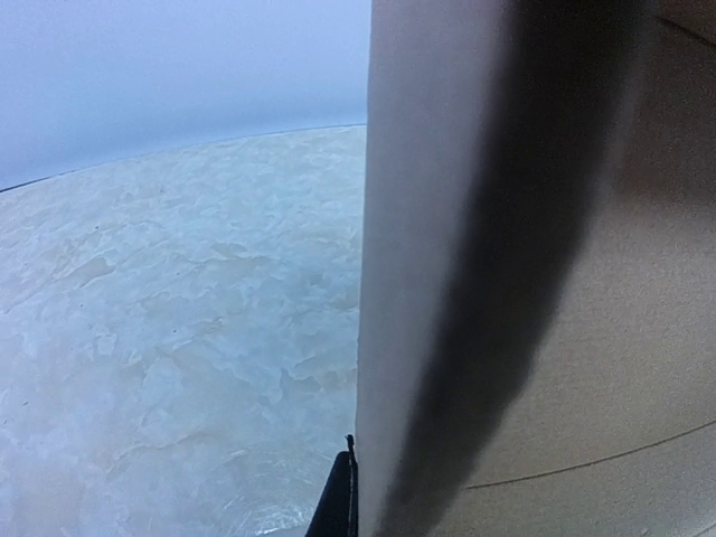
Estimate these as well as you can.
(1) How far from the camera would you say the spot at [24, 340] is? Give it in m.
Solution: About 0.200 m
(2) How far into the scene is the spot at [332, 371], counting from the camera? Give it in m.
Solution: About 0.213 m
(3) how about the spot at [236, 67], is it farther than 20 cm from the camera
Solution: Yep
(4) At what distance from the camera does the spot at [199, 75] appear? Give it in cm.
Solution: About 39.3 cm
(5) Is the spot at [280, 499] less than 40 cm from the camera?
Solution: Yep
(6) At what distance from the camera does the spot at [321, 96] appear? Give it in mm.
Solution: About 466 mm
